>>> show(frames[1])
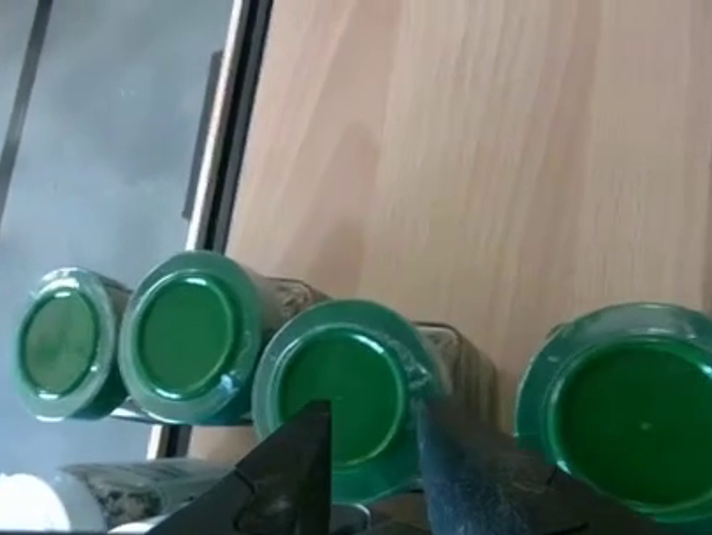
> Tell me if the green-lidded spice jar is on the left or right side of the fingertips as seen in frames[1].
left
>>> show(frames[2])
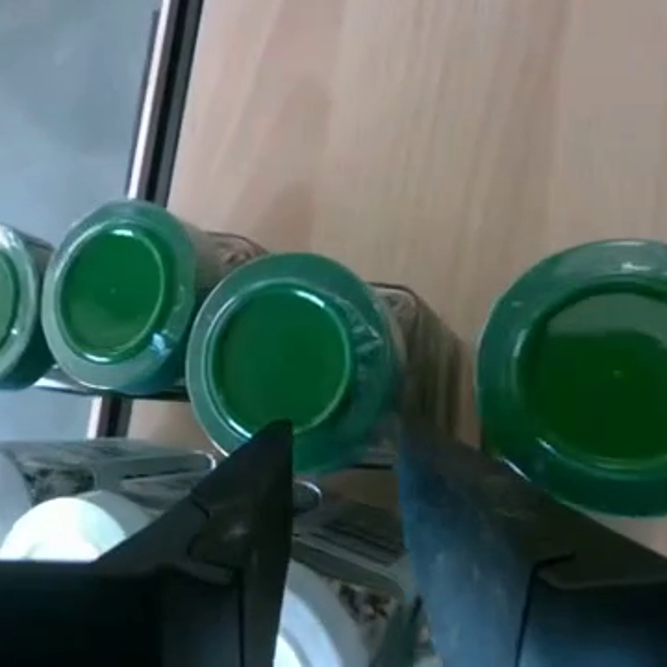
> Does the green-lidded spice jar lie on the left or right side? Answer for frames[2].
left
